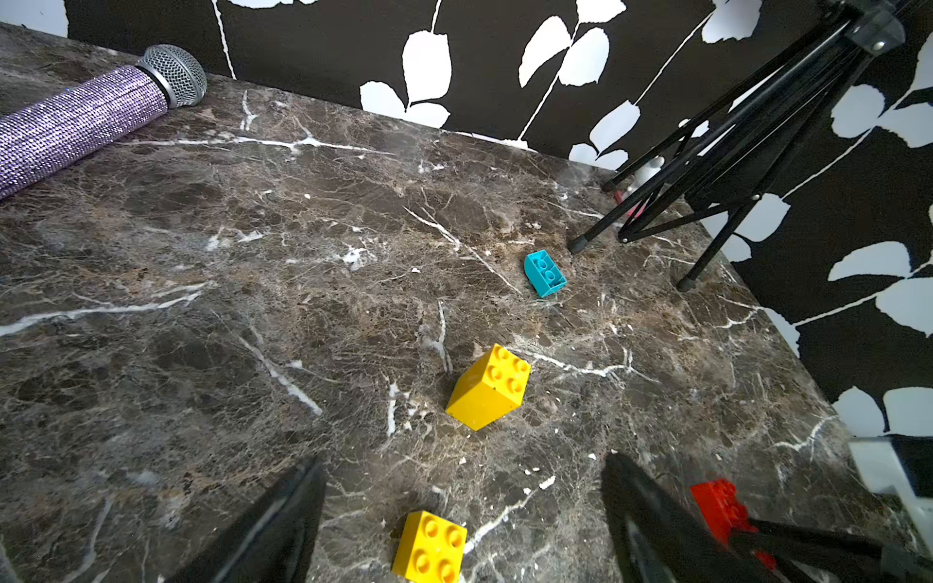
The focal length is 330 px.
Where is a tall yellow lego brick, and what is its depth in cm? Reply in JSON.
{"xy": [487, 395], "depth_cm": 23.1}
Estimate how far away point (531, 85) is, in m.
0.514
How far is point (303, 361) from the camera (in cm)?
25.9
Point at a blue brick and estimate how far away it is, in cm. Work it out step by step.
Pixel: (542, 272)
Opposite edges: (531, 253), (555, 292)
Apparent size = √((555 - 531)² + (292 - 253)²) = 46 px
Physical size ≈ 5.2 cm
Depth = focal length × physical size / apparent size = 330 × 5.2 / 46 = 37.3 cm
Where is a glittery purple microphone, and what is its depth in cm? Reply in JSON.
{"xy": [82, 108], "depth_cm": 26.0}
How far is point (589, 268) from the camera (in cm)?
46.2
